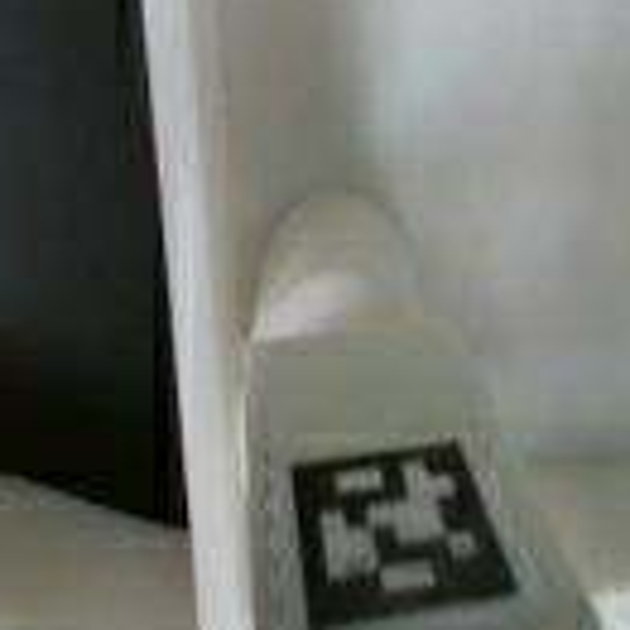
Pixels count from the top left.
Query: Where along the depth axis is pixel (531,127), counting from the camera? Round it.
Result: approx. 14 cm
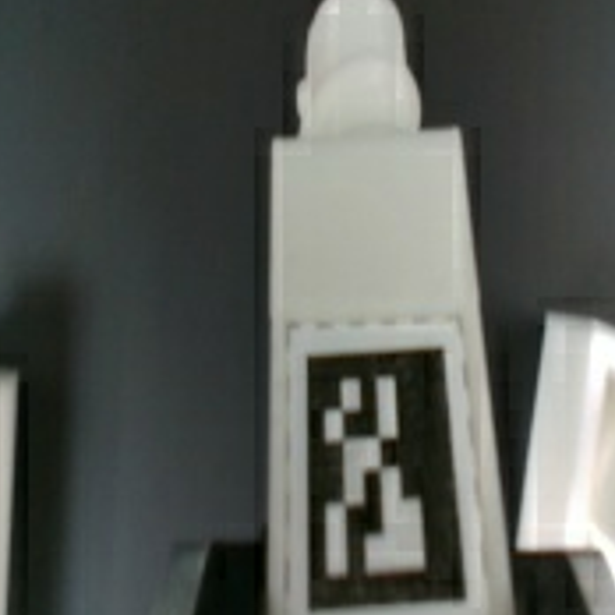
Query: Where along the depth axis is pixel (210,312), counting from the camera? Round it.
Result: approx. 19 cm
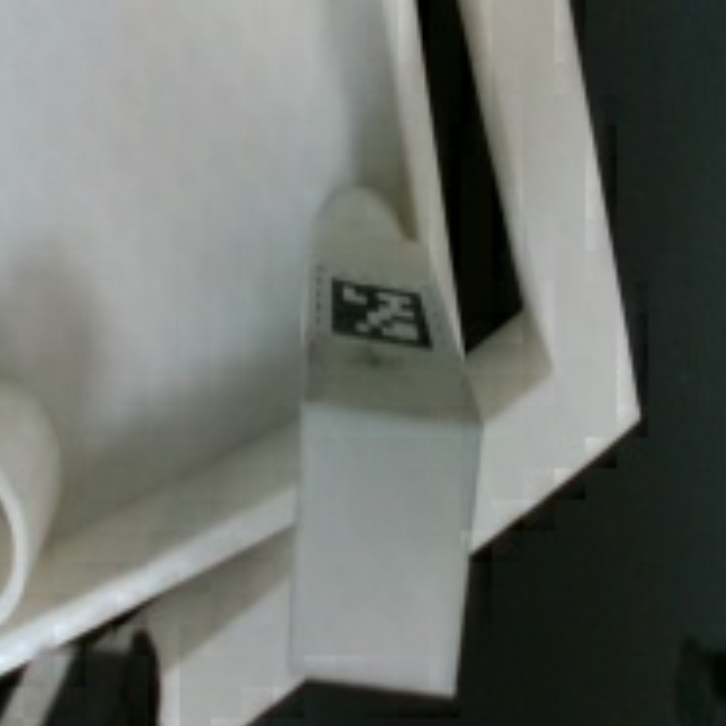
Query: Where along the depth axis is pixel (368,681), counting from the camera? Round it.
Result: approx. 11 cm
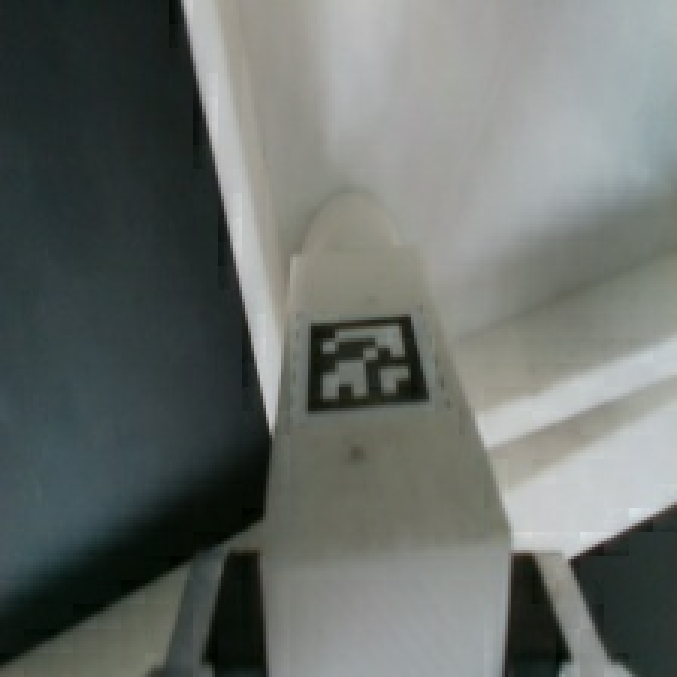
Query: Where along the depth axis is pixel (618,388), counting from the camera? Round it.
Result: approx. 14 cm
